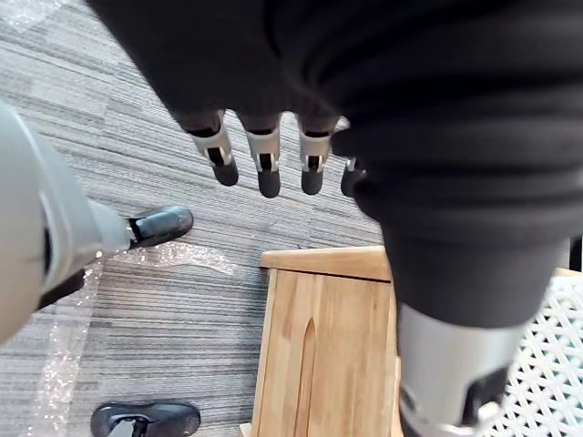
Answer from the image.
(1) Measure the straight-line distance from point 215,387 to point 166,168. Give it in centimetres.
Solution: Around 45.0 centimetres
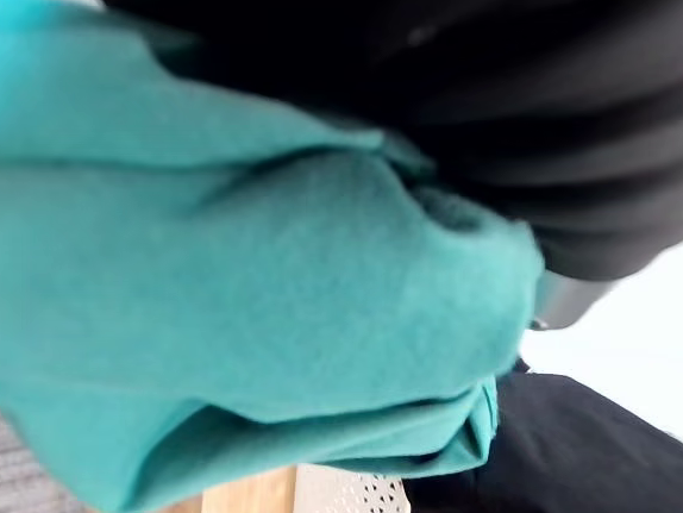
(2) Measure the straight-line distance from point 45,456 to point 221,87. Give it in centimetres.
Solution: Around 7.0 centimetres
